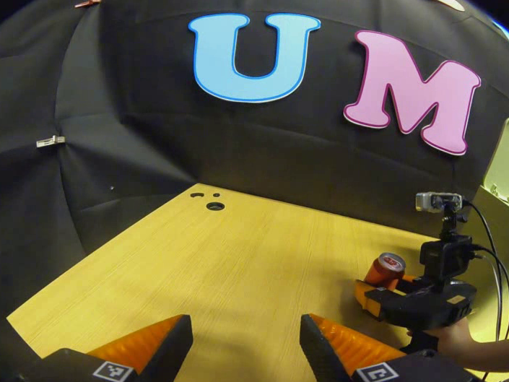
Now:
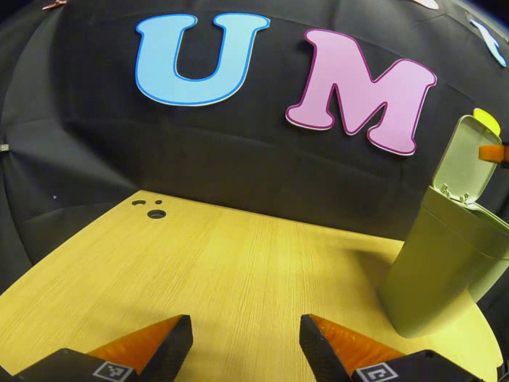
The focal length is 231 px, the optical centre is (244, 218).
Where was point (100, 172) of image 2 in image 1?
[159, 165]
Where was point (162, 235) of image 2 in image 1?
[221, 226]
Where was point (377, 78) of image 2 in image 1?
[427, 79]
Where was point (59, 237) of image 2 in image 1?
[113, 226]
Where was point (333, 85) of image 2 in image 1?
[387, 85]
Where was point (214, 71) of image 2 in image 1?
[273, 70]
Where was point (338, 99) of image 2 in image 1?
[392, 98]
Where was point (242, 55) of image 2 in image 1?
[298, 55]
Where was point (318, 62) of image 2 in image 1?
[371, 62]
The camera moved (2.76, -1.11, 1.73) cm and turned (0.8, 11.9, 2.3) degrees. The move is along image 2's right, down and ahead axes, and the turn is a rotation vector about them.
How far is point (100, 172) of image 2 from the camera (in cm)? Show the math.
Same point in image 1: (159, 165)
Lens distortion: too large to triangulate
Estimated depth ~ 63.5 cm
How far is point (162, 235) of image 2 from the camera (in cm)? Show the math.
Same point in image 1: (221, 226)
Lens distortion: small
Corrected for the turn = (221, 226) rotated by (-0.8, -11.9, -2.3) degrees = (171, 232)
Shift in x = 171 - 162 = 9 px, too small to triangulate
Estimated depth ~ 54.3 cm
